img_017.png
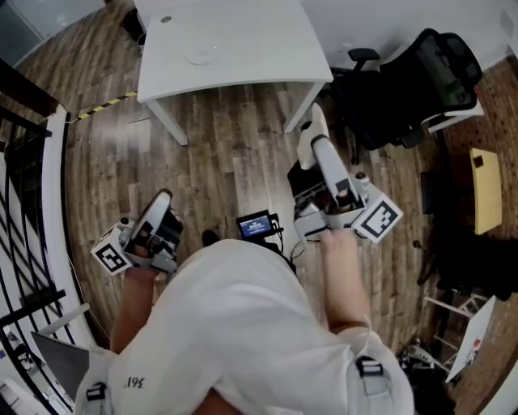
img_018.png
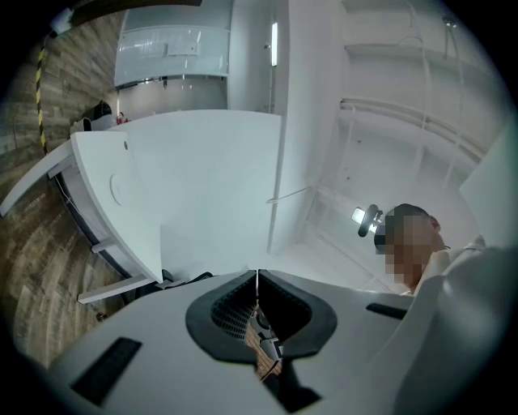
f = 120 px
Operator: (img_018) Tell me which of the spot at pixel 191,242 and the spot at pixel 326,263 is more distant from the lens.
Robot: The spot at pixel 326,263.
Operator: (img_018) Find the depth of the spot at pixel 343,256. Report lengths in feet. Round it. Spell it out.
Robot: Seven feet.
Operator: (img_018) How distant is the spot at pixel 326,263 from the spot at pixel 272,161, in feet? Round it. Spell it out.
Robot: Eight feet.
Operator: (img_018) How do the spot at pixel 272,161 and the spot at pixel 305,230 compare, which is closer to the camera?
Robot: The spot at pixel 272,161.
